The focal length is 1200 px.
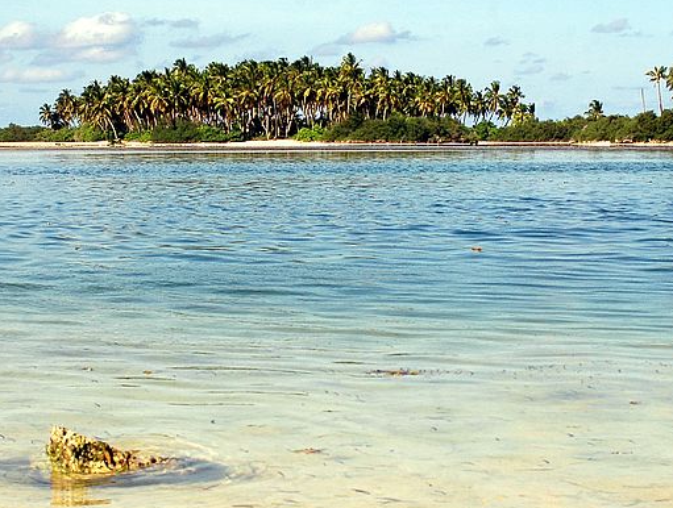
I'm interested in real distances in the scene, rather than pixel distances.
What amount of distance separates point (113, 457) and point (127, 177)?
70428 mm

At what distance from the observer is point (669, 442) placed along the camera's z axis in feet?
29.3

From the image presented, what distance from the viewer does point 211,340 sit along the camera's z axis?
562 inches

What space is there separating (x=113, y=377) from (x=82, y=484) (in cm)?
423

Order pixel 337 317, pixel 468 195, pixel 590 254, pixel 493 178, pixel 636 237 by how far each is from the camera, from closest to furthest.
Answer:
pixel 337 317 → pixel 590 254 → pixel 636 237 → pixel 468 195 → pixel 493 178

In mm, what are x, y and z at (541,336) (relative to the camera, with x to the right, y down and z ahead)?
(2440, 978, 14338)

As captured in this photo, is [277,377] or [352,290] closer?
[277,377]

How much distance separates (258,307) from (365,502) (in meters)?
10.1

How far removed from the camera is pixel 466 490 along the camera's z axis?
25.1 feet

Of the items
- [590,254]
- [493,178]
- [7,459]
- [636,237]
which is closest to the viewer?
[7,459]

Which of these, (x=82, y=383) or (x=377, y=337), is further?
(x=377, y=337)

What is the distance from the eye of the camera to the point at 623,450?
8.71 metres

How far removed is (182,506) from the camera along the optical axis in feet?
23.5

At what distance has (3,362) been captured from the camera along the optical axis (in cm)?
1262

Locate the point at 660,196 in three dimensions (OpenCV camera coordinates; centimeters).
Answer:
(1368, -242, 5103)

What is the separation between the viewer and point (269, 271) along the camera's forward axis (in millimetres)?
22120

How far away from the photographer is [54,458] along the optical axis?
26.4 feet

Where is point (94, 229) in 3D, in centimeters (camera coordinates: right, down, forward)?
(-678, -68, 3335)

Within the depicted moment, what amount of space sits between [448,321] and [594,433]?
641 cm

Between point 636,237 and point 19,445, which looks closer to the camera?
point 19,445

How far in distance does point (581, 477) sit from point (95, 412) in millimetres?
4197

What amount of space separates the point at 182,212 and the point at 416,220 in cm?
878

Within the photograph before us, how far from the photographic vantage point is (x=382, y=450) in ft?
28.6
